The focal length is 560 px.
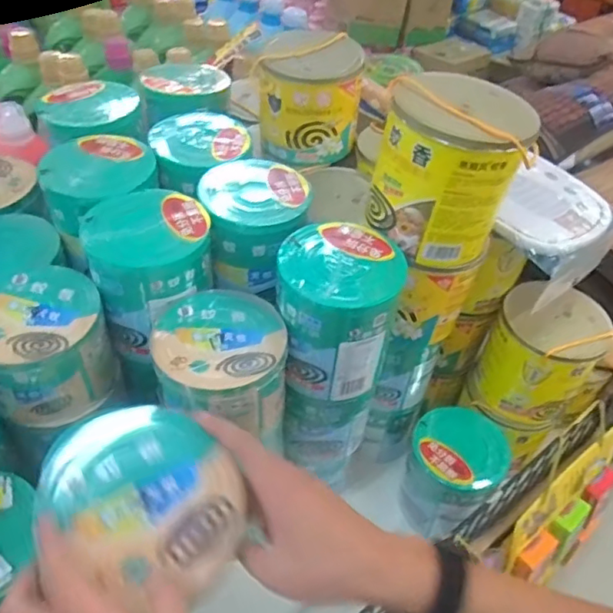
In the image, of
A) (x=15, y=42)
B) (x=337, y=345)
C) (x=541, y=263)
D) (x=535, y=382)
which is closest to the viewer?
(x=337, y=345)

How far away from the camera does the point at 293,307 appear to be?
1.872 feet

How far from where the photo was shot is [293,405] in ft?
2.263

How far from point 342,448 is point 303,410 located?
9.9 cm

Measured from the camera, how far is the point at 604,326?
0.759m

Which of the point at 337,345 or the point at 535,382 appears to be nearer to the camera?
the point at 337,345

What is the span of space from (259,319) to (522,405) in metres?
0.431

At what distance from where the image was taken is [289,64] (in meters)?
0.731

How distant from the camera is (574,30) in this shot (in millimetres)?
1408

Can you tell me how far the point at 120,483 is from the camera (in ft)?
1.307

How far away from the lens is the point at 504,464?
2.652 feet

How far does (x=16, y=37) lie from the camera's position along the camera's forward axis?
4.121 ft

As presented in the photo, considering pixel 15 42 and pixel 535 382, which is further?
pixel 15 42

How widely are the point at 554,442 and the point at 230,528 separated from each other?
0.602m

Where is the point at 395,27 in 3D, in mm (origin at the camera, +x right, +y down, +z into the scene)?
(233, -733, 1483)

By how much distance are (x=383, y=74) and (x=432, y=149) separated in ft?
2.019

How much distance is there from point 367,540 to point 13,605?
219 millimetres

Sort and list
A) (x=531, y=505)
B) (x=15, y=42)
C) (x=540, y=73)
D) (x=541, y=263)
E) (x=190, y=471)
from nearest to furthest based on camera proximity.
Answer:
(x=190, y=471) < (x=541, y=263) < (x=531, y=505) < (x=15, y=42) < (x=540, y=73)

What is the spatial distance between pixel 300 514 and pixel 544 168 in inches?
25.30

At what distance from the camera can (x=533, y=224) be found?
2.342 feet

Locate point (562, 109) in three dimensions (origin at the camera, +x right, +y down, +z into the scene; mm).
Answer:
(502, -386, 1106)

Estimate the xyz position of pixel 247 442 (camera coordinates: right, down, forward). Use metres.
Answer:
(-0.042, 0.097, 0.403)

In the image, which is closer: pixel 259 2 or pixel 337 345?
pixel 337 345
